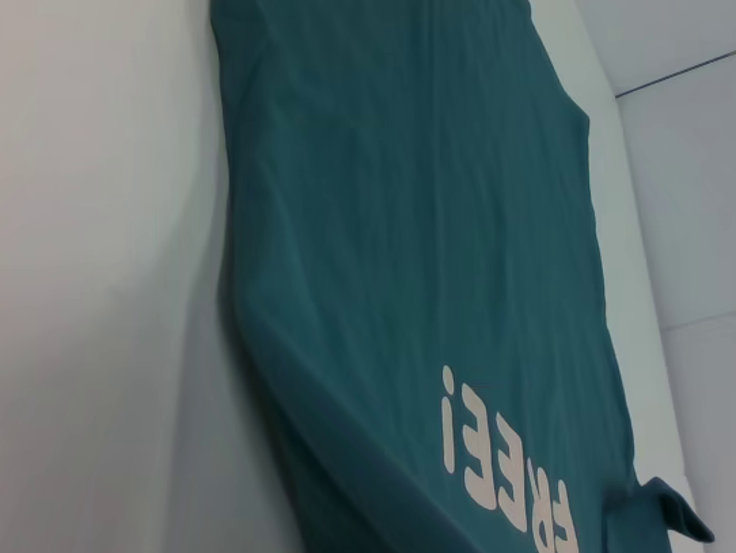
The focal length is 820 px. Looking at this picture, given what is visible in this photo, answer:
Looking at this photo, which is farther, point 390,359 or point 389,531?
point 390,359

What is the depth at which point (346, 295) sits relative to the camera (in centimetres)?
29.8

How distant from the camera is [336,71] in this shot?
349mm

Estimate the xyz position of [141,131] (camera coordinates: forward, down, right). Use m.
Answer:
(0.228, -0.040, -0.062)

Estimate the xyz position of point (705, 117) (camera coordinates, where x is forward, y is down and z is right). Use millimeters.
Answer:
(1121, -214, 454)

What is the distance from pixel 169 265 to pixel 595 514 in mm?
391

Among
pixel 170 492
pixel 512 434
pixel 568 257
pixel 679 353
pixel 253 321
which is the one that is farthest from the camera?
pixel 679 353

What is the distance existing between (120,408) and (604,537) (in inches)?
16.37

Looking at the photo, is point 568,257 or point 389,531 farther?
point 568,257

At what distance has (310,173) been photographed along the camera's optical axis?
0.292m

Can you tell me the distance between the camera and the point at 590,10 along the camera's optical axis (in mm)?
1096

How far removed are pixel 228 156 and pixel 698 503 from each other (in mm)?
807

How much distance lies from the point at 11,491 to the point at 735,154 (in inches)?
42.36

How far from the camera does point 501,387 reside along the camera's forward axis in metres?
0.428

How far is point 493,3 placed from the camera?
646 mm

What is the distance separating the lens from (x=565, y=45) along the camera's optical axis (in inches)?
36.61

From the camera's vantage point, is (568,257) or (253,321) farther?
(568,257)

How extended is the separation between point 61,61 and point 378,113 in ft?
0.626

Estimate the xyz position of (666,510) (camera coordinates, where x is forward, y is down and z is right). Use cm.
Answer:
(56.3, 15.9, 20.2)

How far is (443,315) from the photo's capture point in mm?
381

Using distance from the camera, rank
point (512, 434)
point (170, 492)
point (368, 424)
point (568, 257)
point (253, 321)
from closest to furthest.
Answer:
point (170, 492) < point (253, 321) < point (368, 424) < point (512, 434) < point (568, 257)

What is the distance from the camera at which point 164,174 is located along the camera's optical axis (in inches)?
9.12

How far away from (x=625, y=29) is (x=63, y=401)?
108.3 centimetres
